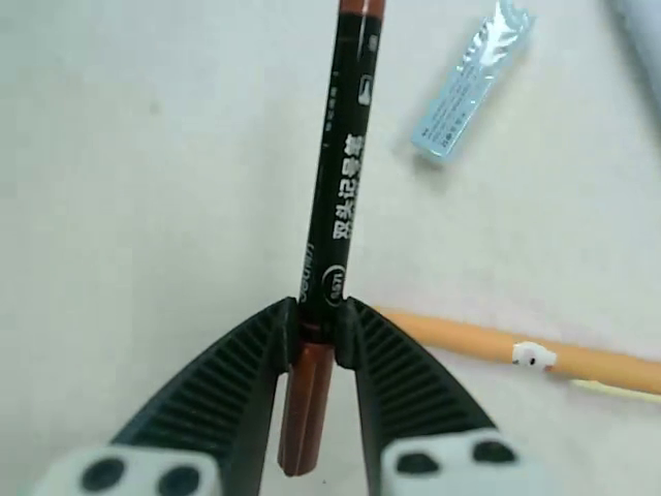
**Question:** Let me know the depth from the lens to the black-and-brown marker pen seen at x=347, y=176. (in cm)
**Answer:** ~12.4 centimetres

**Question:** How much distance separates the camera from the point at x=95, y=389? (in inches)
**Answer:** ~9.4 inches

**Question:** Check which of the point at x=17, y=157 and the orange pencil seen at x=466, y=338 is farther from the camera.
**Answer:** the point at x=17, y=157

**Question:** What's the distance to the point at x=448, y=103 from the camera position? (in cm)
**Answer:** ~18.5 centimetres

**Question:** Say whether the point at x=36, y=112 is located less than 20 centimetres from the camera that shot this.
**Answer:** no

